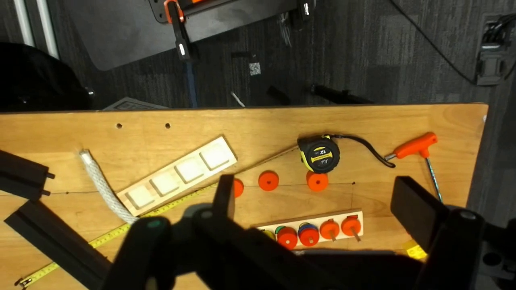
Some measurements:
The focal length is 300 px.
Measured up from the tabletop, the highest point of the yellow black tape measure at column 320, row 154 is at 3 cm.
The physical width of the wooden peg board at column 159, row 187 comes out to 6 cm.
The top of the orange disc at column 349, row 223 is 2 cm above the tabletop.
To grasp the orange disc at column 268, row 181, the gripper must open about 4 cm.
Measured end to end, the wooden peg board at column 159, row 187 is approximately 22 cm.
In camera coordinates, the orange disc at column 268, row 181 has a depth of 52 cm.
